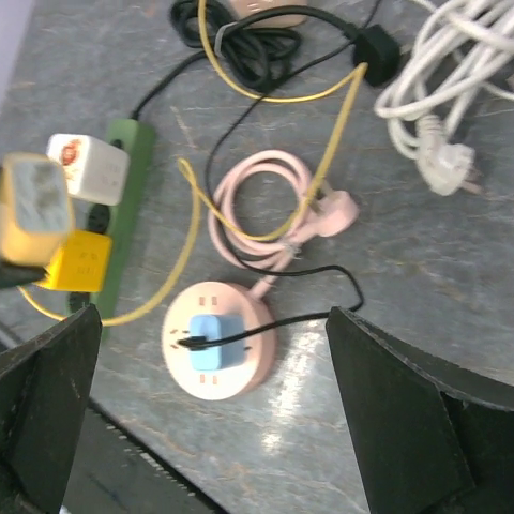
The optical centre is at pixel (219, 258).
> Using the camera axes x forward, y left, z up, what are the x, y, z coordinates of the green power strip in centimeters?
(43.8, 8.6, 12.7)
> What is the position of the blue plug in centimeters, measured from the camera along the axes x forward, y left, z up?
(31.2, 1.0, -5.1)
